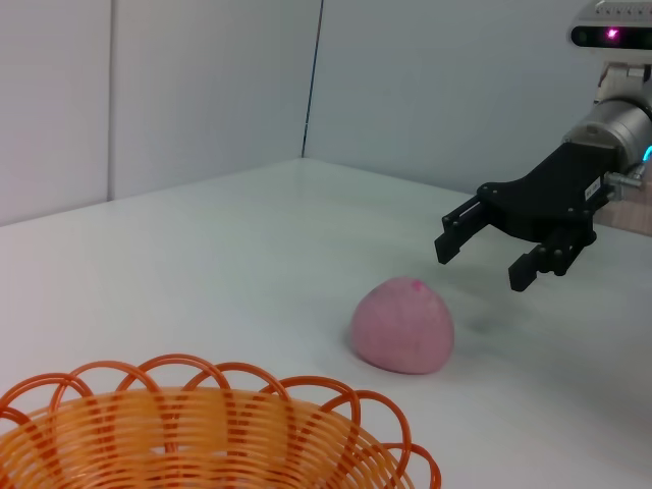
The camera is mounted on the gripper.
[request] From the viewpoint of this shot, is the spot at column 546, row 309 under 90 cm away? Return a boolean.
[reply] True
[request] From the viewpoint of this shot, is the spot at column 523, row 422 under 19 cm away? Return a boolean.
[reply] False
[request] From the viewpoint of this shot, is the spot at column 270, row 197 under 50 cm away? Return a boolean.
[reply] False
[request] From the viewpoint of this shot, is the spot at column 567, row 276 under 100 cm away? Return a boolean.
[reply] True
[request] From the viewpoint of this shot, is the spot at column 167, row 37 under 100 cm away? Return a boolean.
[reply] True
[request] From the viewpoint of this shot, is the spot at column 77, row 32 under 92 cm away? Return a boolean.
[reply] True
